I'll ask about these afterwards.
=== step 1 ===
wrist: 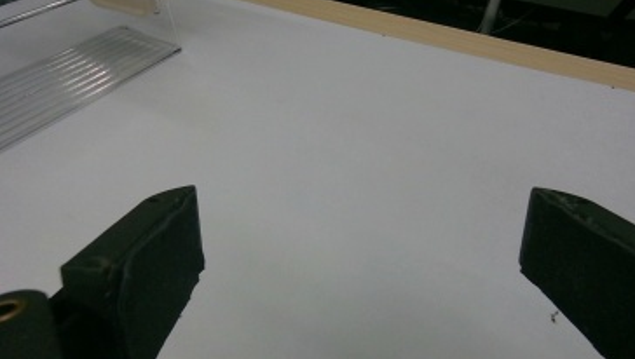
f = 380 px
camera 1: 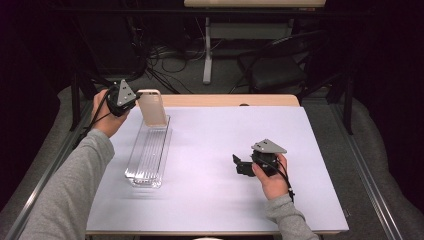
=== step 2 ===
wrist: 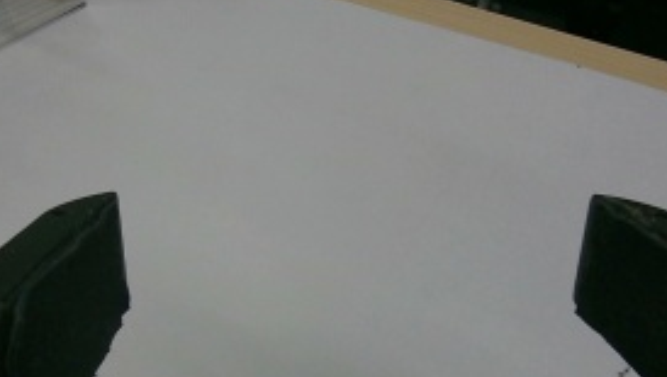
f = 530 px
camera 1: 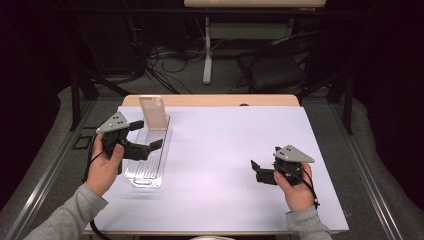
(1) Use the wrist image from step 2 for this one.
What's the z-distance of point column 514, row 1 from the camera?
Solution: 71.1 inches
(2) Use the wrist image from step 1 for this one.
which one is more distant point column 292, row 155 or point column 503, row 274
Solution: Point column 292, row 155
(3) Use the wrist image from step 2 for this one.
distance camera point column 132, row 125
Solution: 12.1 inches
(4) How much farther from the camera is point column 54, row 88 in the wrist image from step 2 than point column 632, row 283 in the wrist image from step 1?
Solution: 10.3 inches
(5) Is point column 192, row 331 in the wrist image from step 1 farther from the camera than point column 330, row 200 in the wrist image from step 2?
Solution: No
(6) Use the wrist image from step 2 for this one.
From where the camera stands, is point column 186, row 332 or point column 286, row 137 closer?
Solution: Point column 186, row 332
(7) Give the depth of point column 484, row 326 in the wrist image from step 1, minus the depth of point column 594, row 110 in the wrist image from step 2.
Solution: -7.1 inches
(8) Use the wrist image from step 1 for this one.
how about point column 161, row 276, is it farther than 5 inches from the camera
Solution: No
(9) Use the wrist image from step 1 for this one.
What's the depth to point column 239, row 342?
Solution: 6.7 inches
